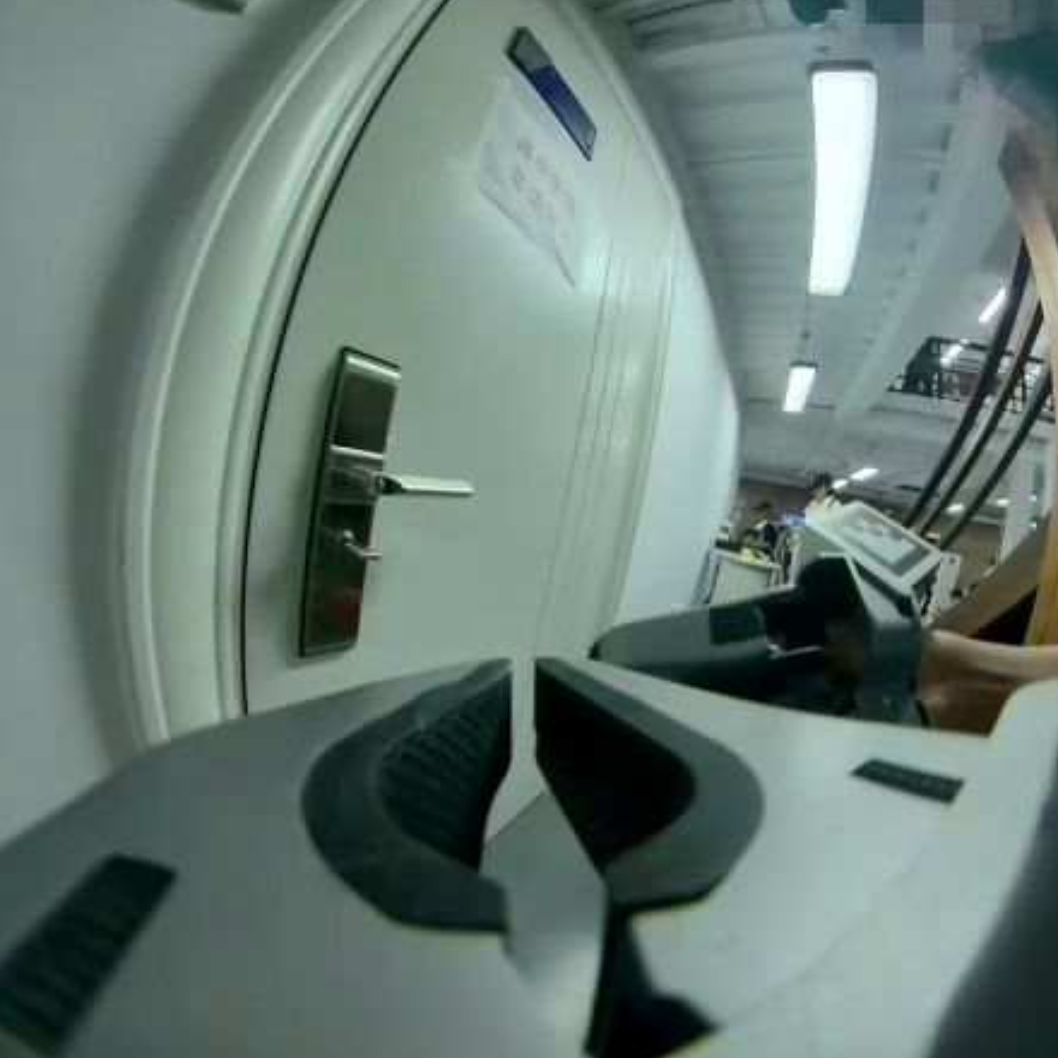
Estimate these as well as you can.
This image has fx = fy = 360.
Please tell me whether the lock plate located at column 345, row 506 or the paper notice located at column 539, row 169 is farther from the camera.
paper notice
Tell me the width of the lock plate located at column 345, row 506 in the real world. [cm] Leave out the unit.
6.1
